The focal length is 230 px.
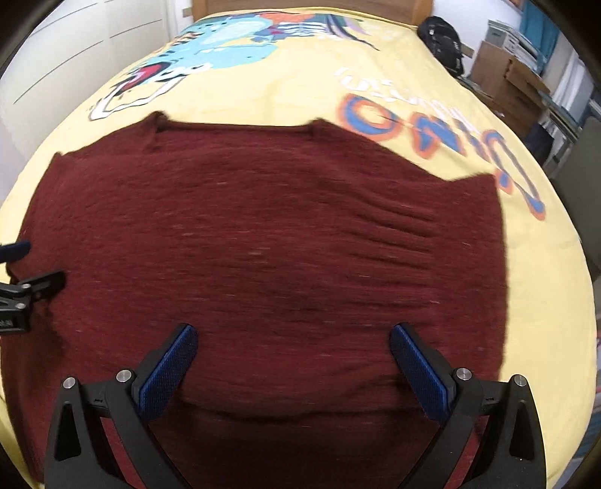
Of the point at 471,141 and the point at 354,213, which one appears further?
the point at 471,141

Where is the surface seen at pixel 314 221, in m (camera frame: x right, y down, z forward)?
(0.010, -0.020, 0.134)

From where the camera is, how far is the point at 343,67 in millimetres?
335

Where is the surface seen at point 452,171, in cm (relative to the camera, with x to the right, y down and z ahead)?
(16.2, -8.7, 19.1)

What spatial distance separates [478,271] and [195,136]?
0.828 ft

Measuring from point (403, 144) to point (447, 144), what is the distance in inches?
2.97

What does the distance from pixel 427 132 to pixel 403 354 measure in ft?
0.850

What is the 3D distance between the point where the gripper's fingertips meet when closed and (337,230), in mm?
56

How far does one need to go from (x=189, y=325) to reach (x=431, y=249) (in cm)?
14.1

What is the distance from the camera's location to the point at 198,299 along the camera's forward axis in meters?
0.114

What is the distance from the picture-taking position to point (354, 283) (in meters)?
0.120

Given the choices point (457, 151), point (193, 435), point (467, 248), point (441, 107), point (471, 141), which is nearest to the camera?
point (193, 435)

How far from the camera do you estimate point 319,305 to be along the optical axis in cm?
11.5

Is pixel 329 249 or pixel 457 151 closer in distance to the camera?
pixel 329 249

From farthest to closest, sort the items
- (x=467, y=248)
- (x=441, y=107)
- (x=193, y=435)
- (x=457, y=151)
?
(x=441, y=107), (x=457, y=151), (x=467, y=248), (x=193, y=435)

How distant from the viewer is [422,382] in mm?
71

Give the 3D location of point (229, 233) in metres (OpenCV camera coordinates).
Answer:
(-0.039, -0.013, 0.130)

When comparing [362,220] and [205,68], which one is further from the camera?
[205,68]

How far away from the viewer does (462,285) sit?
0.116 m

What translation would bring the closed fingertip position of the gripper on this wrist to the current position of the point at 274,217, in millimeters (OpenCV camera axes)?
(-15, -58, 5)

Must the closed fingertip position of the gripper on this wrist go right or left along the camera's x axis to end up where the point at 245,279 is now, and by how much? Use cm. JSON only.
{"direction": "left", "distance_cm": 2.8}

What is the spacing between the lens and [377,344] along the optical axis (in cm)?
10.7

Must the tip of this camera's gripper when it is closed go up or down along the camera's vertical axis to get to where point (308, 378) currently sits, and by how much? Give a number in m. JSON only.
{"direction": "down", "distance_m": 0.022}

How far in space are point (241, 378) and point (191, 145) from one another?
0.611ft

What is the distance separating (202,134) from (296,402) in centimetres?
22.0

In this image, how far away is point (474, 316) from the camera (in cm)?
10.8

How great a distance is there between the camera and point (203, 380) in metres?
0.096
